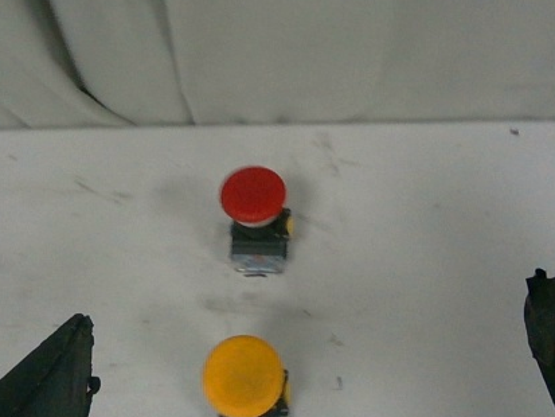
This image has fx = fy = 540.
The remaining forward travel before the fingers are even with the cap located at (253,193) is 19.1 centimeters.
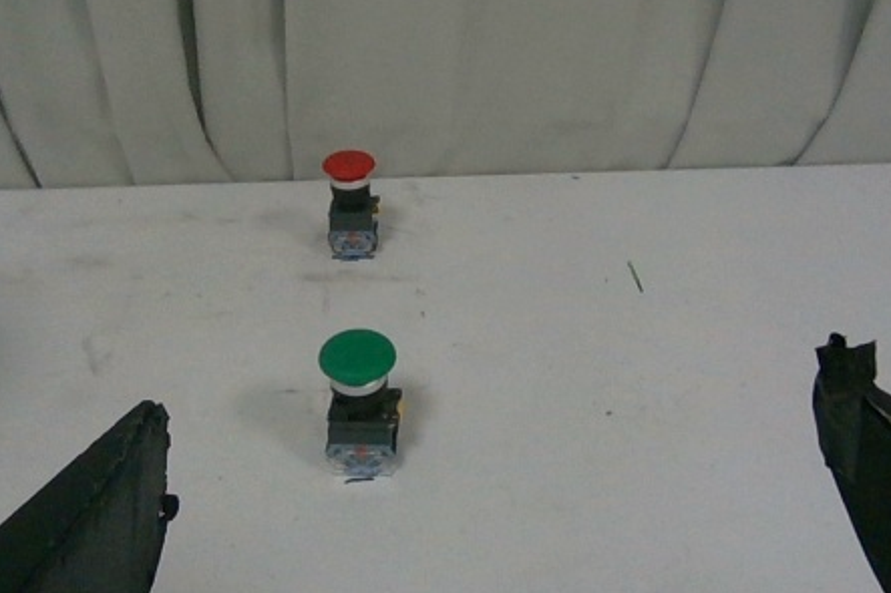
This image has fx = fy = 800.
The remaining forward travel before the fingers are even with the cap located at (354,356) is 23.5 centimeters.
